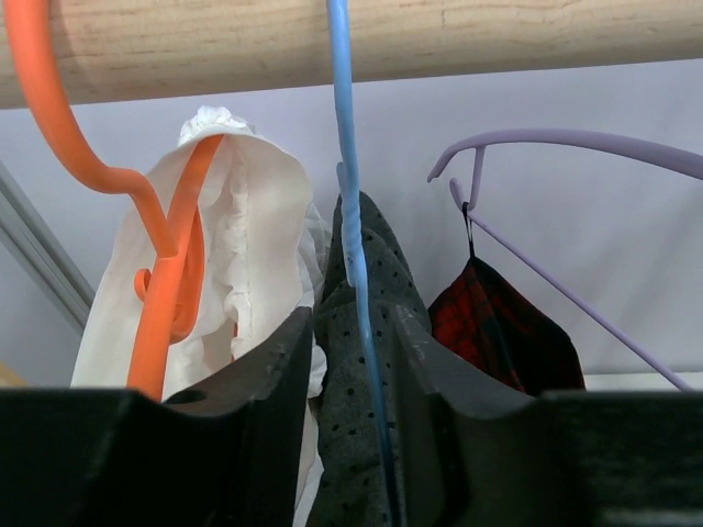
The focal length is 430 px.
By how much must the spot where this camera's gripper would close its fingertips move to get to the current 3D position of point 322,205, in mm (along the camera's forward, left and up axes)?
(295, 31, 77)

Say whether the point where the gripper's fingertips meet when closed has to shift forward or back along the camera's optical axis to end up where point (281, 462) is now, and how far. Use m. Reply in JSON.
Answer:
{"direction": "back", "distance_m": 0.055}

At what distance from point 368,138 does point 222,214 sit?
0.854 feet

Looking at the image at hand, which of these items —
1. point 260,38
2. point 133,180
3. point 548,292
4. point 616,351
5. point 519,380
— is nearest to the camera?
point 260,38

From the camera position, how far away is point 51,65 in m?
0.086

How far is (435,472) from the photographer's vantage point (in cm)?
7.5

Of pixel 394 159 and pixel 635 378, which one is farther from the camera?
pixel 635 378

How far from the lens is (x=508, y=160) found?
0.415m

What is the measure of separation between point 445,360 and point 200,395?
0.052 meters

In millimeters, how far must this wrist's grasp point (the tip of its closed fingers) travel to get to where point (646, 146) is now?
147

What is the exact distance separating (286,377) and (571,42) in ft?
0.312

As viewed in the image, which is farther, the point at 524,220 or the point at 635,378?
the point at 635,378

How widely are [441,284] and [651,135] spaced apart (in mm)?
262

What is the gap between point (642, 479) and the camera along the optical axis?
3.0 cm

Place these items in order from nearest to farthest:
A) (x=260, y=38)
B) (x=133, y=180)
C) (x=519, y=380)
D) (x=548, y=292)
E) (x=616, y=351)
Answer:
(x=260, y=38), (x=133, y=180), (x=519, y=380), (x=548, y=292), (x=616, y=351)

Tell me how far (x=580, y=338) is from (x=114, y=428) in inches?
26.54

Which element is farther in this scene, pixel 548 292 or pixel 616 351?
pixel 616 351

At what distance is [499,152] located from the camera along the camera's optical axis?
40.9 centimetres

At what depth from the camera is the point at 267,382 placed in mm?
84

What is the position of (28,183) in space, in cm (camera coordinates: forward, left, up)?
(42.6, 32.7, 7.8)

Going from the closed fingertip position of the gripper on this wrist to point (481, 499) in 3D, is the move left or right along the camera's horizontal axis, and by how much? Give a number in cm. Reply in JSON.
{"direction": "right", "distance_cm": 1.9}

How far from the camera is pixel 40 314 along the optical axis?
44.8cm

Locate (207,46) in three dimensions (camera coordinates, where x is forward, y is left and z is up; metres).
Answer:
(0.088, 0.030, 0.044)

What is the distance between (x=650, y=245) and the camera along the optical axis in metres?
0.487

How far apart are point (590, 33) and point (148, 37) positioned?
90 millimetres

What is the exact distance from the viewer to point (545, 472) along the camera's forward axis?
40 mm

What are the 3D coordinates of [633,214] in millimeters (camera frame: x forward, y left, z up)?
(458, -300, 52)
